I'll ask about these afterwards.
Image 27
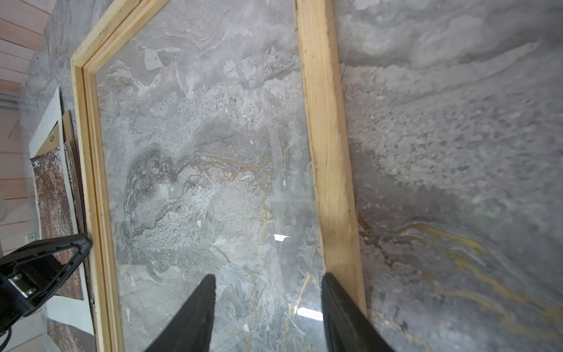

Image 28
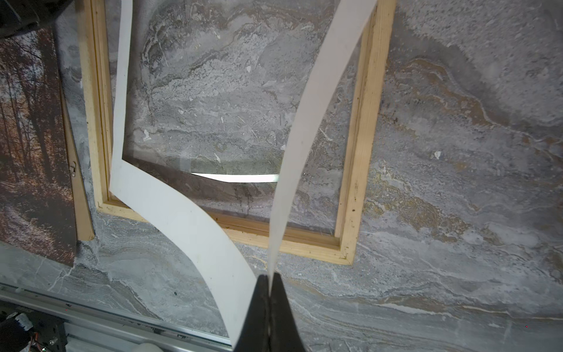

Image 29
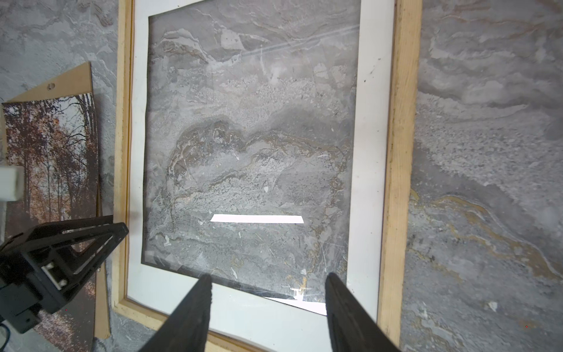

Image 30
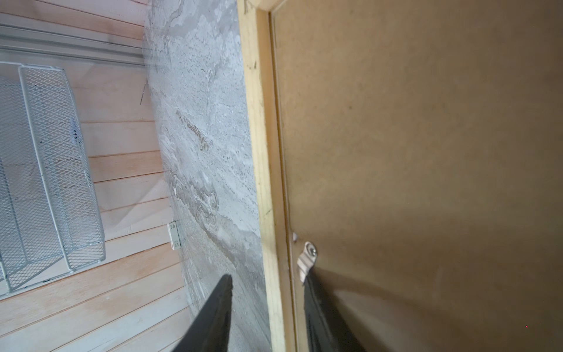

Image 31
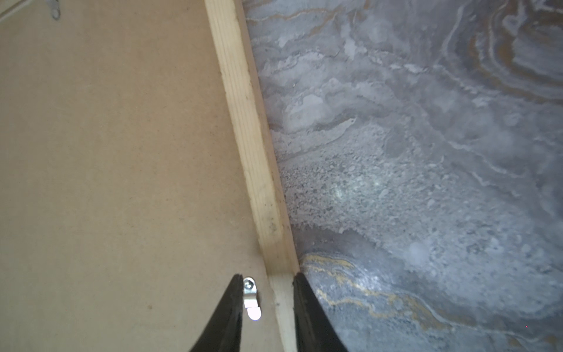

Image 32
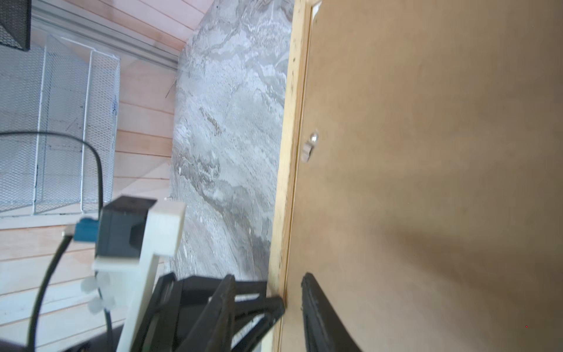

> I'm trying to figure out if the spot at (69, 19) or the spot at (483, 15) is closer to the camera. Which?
the spot at (483, 15)
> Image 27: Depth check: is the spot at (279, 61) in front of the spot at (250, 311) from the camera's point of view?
yes
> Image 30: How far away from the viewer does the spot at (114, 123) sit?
~18.5 inches
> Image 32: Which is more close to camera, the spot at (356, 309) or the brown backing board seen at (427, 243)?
the brown backing board seen at (427, 243)
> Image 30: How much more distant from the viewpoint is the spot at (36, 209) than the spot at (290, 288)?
~10.3 inches
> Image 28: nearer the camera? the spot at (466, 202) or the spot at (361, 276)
the spot at (466, 202)
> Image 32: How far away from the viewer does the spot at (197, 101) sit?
~16.0 inches
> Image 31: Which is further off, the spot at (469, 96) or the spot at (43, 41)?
the spot at (43, 41)
